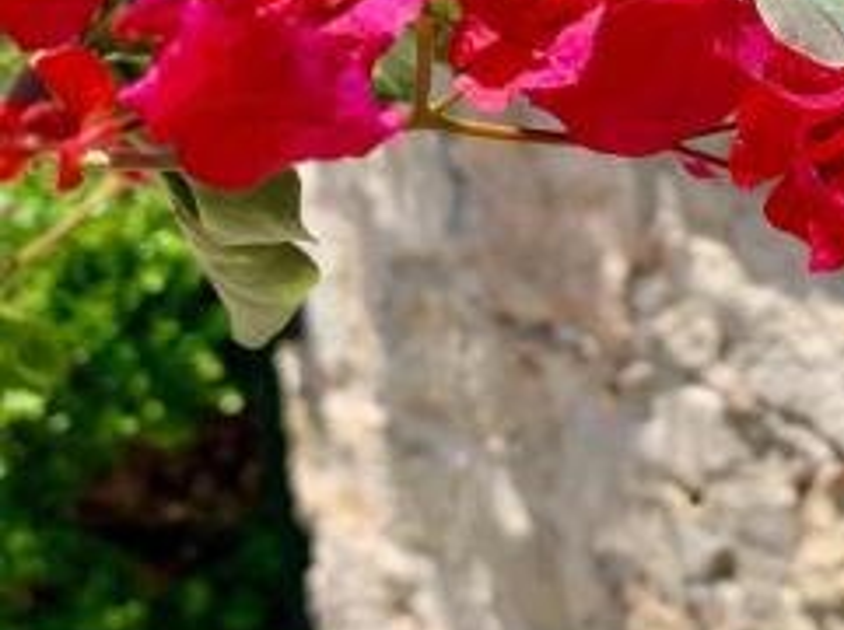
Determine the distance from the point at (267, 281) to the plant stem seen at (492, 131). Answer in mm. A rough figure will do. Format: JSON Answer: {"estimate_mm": 49}
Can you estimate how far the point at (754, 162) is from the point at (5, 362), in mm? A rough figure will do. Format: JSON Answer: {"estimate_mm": 179}
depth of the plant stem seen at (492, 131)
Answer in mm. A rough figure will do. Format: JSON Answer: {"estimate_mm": 336}
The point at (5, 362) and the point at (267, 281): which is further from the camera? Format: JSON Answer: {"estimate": "point at (5, 362)"}
